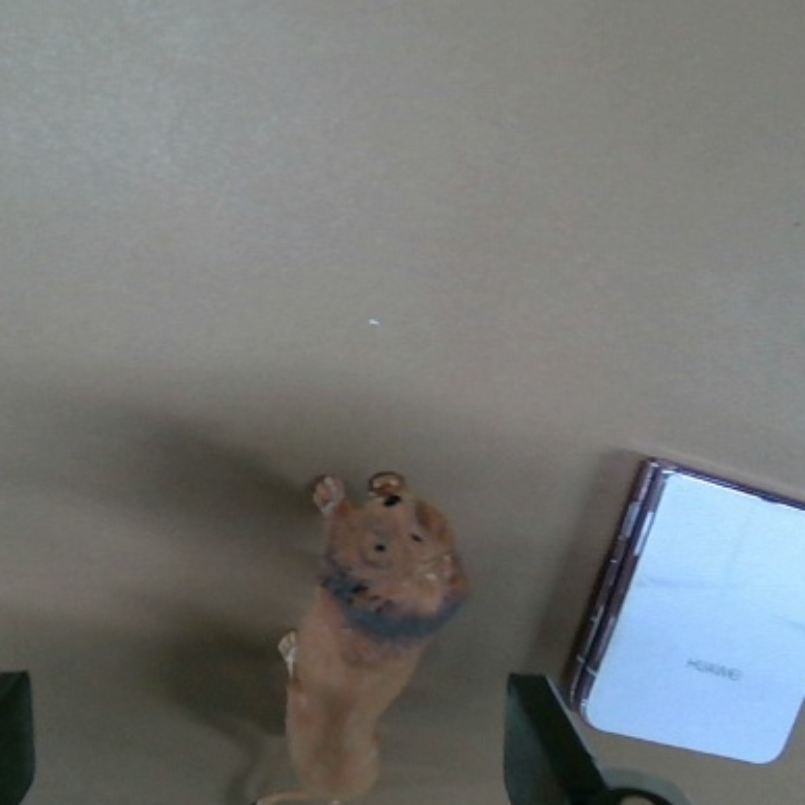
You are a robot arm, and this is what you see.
The forward offset of the phone at (x=727, y=575) from the gripper's fingertips along the gripper's axis is 0.086 m.
The fingertips would draw level with the lion at (x=391, y=586) after a forward move of 0.012 m.
The lion at (x=391, y=586) is positioned to the gripper's right.
The side offset from the fingertips to the phone at (x=727, y=575) works out to 0.137 m right.
